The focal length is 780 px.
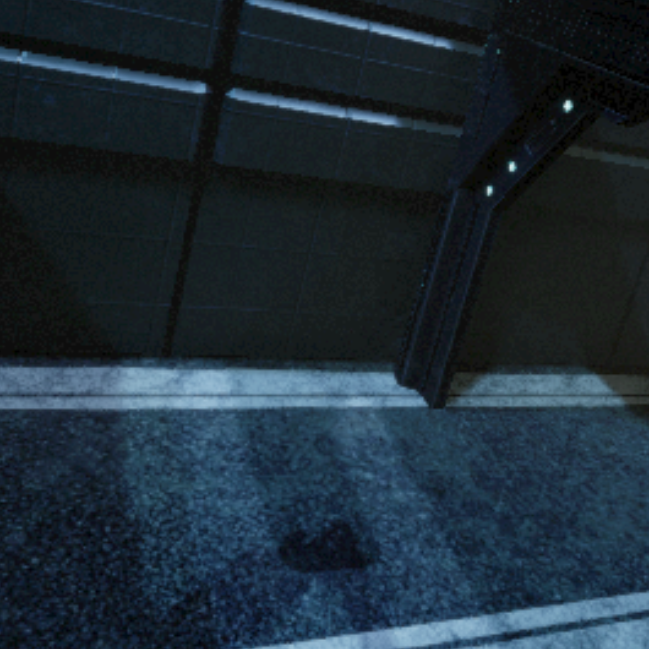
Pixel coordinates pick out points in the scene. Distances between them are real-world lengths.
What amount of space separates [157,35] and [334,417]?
4252 mm

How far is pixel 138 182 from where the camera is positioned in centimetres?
793

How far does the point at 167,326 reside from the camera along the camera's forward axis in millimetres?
9076

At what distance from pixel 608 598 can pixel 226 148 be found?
5.40 metres

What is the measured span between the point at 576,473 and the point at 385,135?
4193 millimetres

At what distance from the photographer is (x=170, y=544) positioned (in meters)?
6.79

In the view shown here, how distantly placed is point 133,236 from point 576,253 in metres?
5.38

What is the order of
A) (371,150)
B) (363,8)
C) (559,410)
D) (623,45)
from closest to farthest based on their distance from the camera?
(623,45) → (363,8) → (371,150) → (559,410)

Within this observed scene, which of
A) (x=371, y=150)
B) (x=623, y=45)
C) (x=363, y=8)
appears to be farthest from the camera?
(x=371, y=150)

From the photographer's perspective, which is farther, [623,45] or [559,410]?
[559,410]

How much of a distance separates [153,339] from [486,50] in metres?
4.67

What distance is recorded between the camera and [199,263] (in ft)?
28.0

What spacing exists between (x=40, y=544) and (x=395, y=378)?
430cm

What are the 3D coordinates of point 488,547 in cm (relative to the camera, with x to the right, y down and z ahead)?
(152, 194, 739)

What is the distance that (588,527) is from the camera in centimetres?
787

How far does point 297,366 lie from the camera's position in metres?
9.45

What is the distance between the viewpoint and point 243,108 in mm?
7571

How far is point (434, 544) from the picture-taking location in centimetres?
730

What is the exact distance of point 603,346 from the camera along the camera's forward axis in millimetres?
10740

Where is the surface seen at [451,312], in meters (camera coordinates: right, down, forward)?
(1.45, -0.17, 8.76)

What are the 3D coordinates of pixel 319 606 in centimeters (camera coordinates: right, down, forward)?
(3, 205, 651)

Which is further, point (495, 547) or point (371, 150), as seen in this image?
point (371, 150)

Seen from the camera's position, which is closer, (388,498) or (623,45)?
(623,45)
